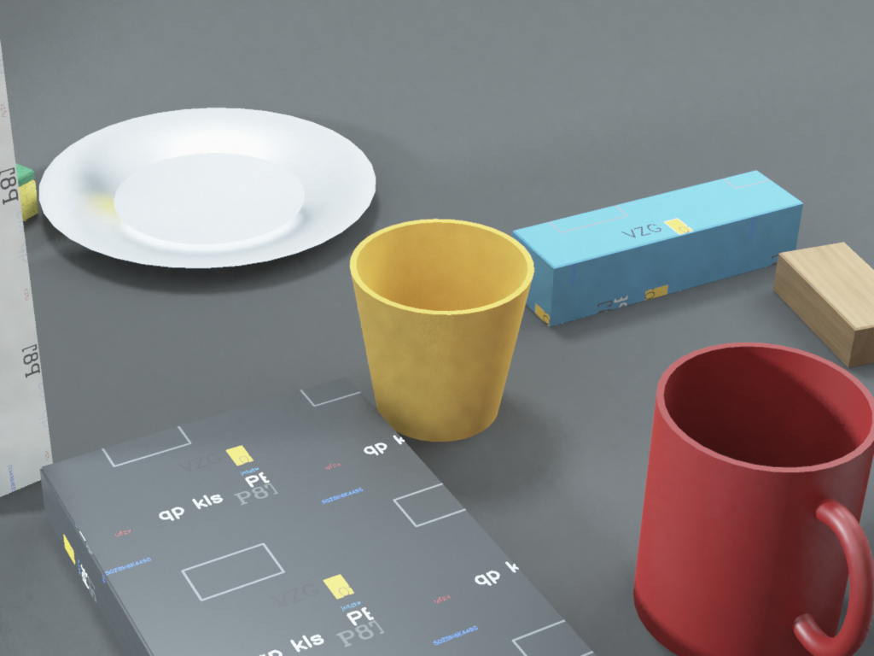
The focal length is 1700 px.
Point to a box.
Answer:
[657,246]

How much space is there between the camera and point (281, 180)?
1.070 metres

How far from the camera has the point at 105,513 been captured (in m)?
0.756

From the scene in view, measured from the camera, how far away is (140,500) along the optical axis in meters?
0.765

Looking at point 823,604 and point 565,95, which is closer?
point 823,604

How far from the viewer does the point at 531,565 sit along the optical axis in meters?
0.777

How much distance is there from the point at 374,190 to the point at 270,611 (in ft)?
1.282

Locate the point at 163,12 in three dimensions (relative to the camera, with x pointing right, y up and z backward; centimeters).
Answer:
(-20.9, 24.0, -129.8)

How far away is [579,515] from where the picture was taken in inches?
31.81

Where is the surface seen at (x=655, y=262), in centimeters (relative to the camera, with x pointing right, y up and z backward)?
(12.3, 3.7, -95.7)

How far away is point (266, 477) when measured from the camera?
78.1 centimetres

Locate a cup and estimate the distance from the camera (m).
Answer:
(439, 350), 0.812 m

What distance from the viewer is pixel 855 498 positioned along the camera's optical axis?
689 mm

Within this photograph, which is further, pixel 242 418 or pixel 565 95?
pixel 565 95

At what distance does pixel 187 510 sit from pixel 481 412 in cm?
16.6

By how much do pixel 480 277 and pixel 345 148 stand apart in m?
0.245

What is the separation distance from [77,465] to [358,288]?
0.156 m

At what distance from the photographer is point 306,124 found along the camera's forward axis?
111.4 centimetres

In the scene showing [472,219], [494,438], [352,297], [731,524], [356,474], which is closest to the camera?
[731,524]
